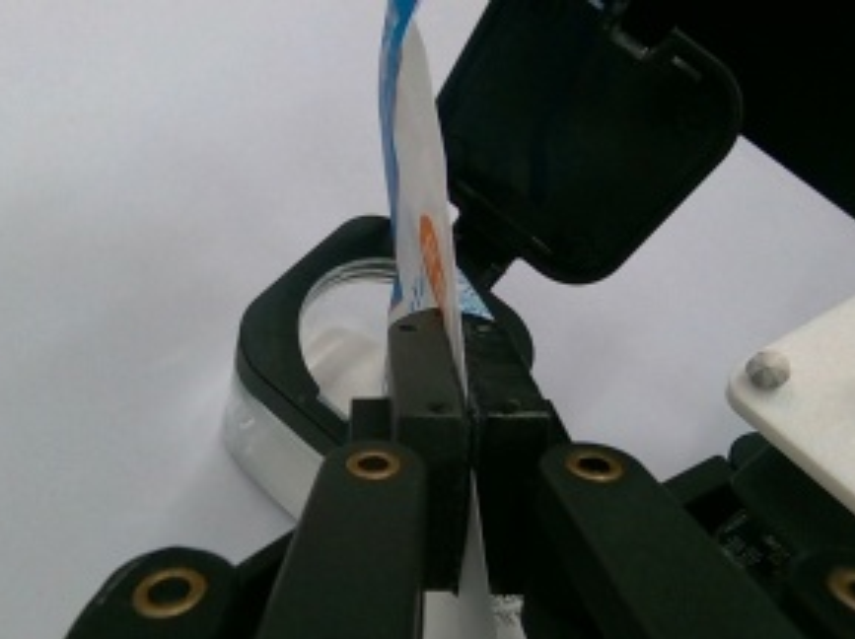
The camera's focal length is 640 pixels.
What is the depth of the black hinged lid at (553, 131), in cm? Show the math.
True span ~ 7.2 cm
Opposite edges: (451, 80), (684, 197)
Apparent span = sqrt((684 - 451)**2 + (197 - 80)**2) = 261 px
Distance from the camera = focal length * true span / apparent span = 640 * 7.2 / 261 = 17.7 cm
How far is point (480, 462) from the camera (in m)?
0.086
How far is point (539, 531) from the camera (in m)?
0.079
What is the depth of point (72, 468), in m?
0.222
